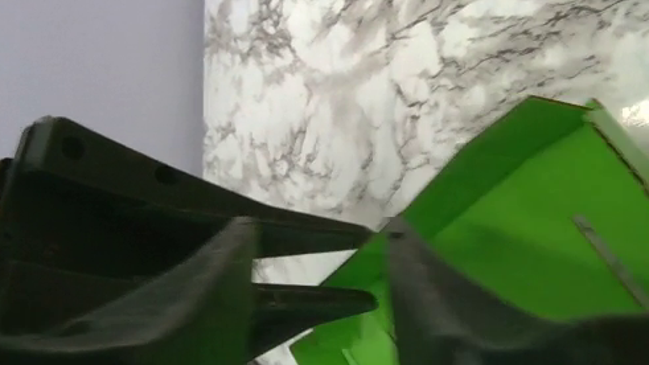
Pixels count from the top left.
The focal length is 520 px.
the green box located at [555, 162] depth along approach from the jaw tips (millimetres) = 18
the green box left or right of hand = right
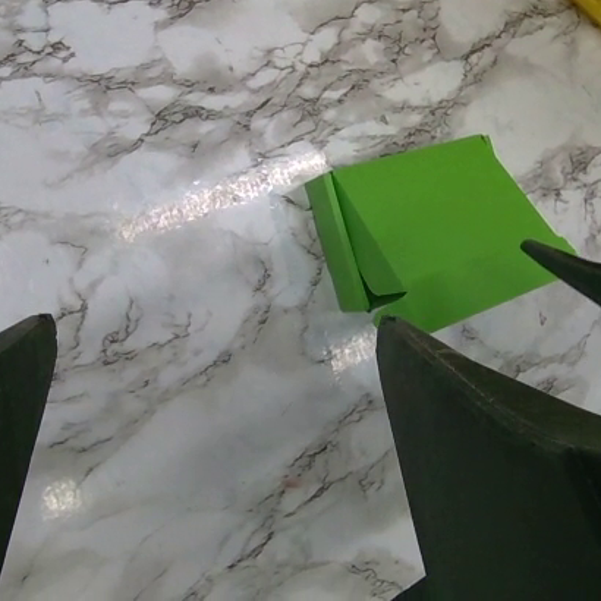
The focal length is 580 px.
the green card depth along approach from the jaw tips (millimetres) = 132
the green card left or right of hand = right
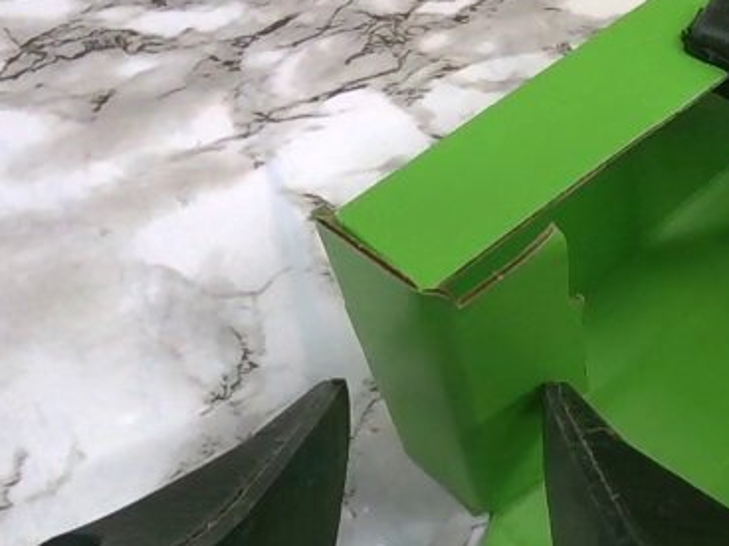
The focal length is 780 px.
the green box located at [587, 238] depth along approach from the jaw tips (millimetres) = 52
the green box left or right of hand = right
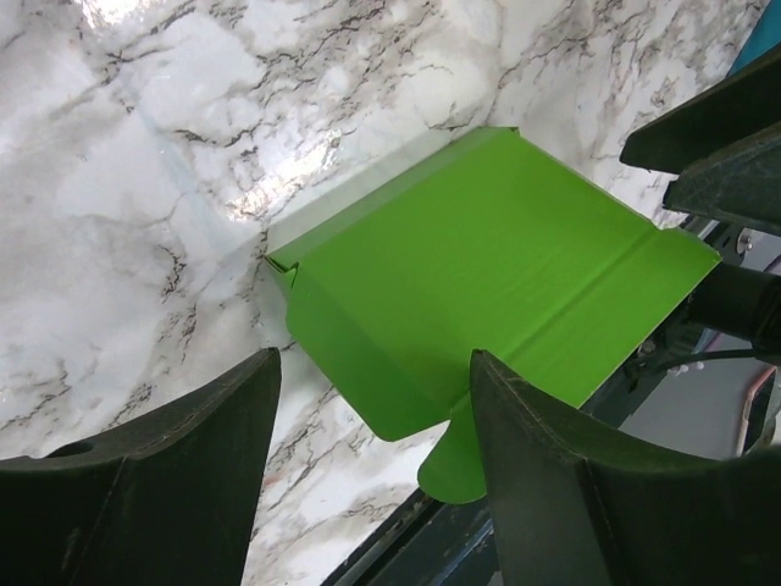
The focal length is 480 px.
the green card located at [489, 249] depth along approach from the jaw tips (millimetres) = 50
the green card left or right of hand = right
